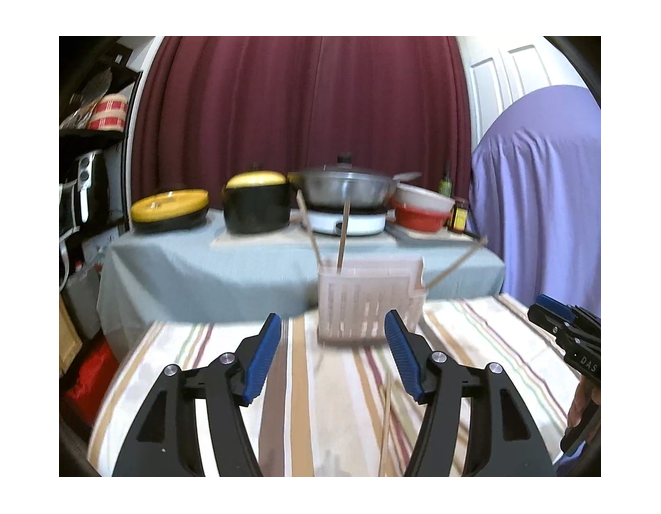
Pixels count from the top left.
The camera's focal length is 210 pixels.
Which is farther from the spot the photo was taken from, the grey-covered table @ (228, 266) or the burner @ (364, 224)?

The burner.

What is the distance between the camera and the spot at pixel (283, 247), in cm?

50.5 centimeters.

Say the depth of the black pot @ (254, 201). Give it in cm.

50.4 centimeters.

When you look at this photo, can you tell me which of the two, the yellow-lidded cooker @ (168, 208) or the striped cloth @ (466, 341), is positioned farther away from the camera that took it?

The yellow-lidded cooker.

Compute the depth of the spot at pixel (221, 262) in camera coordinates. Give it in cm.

44.3 centimeters.

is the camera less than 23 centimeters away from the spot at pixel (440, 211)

No.

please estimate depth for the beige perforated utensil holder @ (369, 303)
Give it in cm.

31.0 centimeters.

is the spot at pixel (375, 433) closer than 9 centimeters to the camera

No.

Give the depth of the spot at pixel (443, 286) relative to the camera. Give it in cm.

52.2 centimeters.

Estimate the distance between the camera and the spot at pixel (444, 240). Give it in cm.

58.4 centimeters.

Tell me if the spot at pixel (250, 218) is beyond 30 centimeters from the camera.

Yes.

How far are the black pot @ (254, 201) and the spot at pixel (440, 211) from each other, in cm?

54.1 centimeters.

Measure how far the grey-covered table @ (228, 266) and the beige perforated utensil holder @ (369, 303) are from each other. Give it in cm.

33.2 centimeters.

